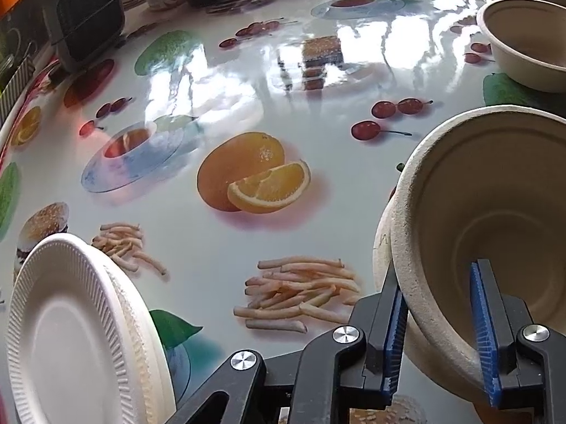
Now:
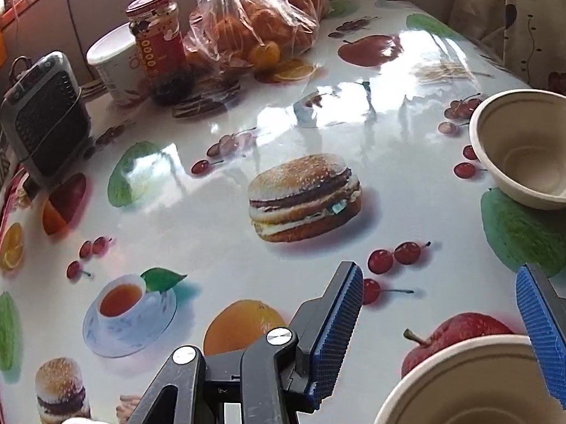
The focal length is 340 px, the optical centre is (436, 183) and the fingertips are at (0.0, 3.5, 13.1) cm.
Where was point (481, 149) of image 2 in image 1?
[487, 29]
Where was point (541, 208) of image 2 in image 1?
[540, 89]
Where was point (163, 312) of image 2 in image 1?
[168, 146]
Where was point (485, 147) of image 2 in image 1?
[490, 29]
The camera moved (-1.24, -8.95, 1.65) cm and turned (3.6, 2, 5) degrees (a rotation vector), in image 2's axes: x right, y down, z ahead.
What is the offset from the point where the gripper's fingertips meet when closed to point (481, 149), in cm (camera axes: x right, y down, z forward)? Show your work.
Same point in image 1: (487, 29)
Lens distortion: too large to triangulate
Depth by eye ≈ 25.2 cm
Right of the camera = (x − centre x) × depth ÷ focal length = (481 − 436) × 25.2 ÷ 340 = 3.3 cm
Down from the camera = (y − centre y) × depth ÷ focal length = (149 − 183) × 25.2 ÷ 340 = -2.5 cm
Offset = (right, down, depth) − fingertips = (3.3, -2.5, 25.2) − (0.0, 3.5, 13.1) = (3.3, -6.0, 12.1) cm
If I closed now, would that point be between the fingertips? no
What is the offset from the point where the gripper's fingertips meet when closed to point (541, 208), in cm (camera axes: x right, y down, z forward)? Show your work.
Same point in image 1: (540, 89)
Lens distortion: too large to triangulate
Depth by eye ≈ 26.2 cm
Right of the camera ≈ 8.3 cm
Down from the camera ≈ 2.0 cm
Offset = (right, down, depth) − fingertips = (8.3, 2.0, 26.2) − (0.0, 3.5, 13.1) = (8.3, -1.5, 13.1) cm
If I closed now, would that point be between the fingertips? no
